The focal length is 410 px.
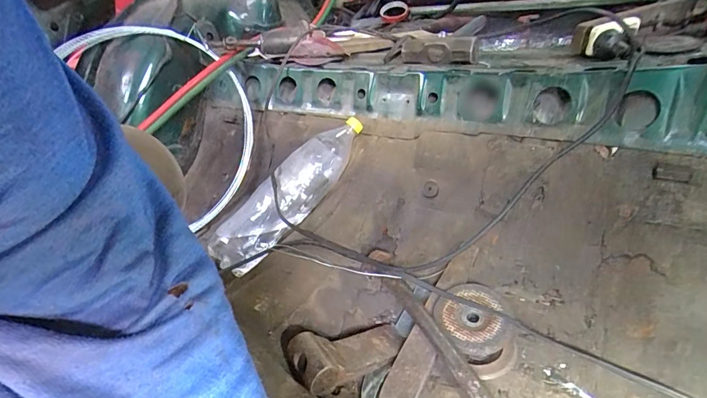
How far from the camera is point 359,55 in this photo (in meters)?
0.888

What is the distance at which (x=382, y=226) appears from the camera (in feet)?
2.175

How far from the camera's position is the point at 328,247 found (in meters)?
0.608

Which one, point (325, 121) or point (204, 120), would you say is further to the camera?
point (204, 120)

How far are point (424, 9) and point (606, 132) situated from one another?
1029 mm

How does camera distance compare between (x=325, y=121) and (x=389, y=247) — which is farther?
(x=325, y=121)

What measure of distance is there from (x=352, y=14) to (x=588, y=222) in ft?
4.121

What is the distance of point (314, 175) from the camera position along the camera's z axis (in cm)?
70.8

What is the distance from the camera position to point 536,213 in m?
0.592

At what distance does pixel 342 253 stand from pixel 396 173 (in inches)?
7.81

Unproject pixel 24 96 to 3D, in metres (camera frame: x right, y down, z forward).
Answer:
(-0.137, -0.043, 0.171)

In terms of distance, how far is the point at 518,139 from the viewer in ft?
2.002

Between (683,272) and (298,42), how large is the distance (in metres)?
0.743

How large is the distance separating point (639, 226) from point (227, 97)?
867 mm

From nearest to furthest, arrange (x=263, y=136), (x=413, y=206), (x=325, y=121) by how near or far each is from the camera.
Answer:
(x=413, y=206)
(x=325, y=121)
(x=263, y=136)

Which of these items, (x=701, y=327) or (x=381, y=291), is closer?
(x=701, y=327)

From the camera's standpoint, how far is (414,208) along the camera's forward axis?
2.259ft

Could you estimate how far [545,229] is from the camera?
0.581 m

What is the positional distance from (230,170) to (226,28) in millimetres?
380

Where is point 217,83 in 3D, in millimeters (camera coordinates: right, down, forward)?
(-328, -280, 991)

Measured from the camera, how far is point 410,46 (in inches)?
29.82

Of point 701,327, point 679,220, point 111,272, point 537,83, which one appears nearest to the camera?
point 111,272

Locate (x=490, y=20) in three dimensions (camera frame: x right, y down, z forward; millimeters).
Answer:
(422, -552, 1265)
